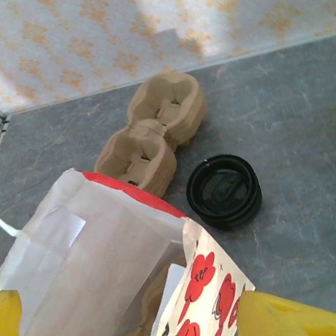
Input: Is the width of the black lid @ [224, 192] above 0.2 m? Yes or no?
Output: no
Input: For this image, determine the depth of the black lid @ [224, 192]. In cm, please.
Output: approximately 40.5 cm
